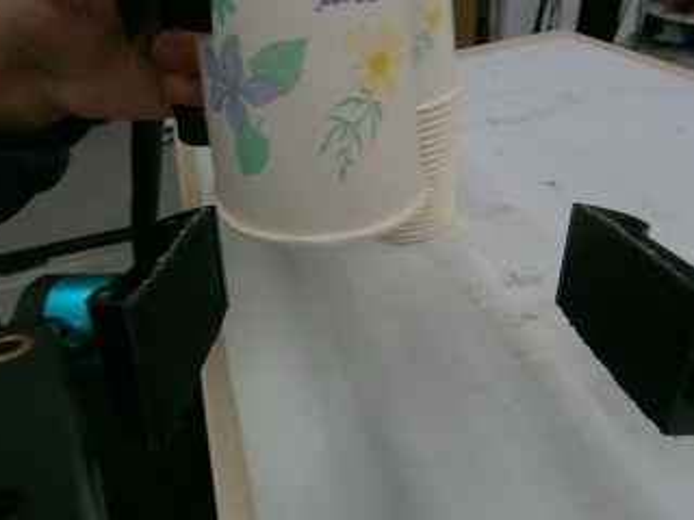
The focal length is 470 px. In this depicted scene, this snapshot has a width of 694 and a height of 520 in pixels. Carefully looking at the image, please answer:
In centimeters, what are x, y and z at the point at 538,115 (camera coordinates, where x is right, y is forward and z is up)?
(18.6, 45.2, 14.0)

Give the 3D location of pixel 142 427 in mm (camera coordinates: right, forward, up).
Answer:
(-33, 75, -27)

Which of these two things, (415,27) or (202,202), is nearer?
(415,27)

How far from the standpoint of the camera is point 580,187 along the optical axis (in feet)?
1.149

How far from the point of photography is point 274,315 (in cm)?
28.3

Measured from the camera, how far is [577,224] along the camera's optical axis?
0.102 m

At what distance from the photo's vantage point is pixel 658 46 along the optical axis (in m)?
2.367

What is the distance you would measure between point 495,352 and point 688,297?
17.9 cm

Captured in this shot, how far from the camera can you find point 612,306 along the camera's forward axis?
9.1 cm

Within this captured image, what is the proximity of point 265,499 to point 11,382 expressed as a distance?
0.164 meters

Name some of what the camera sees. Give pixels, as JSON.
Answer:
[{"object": "held cup", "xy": [330, 120]}]

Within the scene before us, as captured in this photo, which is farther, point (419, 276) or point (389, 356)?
point (419, 276)

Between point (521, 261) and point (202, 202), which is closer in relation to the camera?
point (521, 261)

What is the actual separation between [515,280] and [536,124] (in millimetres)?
220

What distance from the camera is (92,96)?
0.228 m

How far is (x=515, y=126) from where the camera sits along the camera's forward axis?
1.437 feet

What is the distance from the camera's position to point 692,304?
71 millimetres

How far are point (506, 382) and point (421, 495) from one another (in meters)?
0.070
